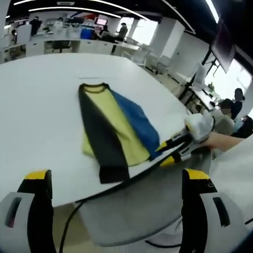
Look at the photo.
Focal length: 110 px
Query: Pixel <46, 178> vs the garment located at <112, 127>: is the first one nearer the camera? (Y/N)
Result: Y
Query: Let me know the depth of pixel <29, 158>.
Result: 21.7 centimeters
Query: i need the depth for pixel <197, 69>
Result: 74.1 centimeters
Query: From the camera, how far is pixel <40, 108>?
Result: 33.5 centimeters
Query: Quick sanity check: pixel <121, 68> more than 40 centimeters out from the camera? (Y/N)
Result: Y
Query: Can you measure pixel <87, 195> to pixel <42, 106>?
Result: 36.7 centimeters
